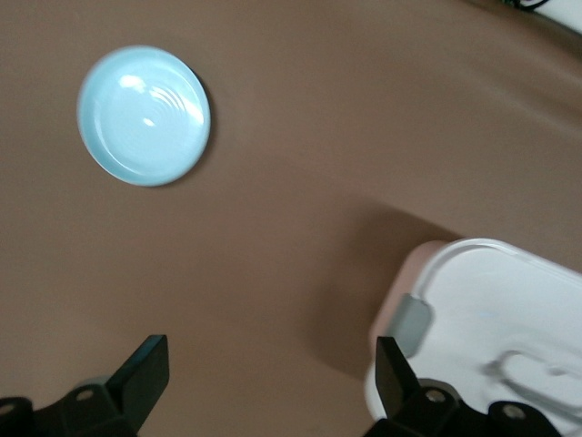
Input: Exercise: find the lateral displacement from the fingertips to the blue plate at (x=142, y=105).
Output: In the left-right direction, the blue plate at (x=142, y=105) is displaced from the claw by 20.4 cm left.
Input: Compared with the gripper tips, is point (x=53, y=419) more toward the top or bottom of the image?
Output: Point (x=53, y=419) is nearer the bottom of the image than the gripper tips.
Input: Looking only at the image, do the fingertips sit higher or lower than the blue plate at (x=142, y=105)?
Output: In the image, the fingertips appear lower than the blue plate at (x=142, y=105).
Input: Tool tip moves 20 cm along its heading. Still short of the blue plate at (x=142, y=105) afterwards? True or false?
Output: true
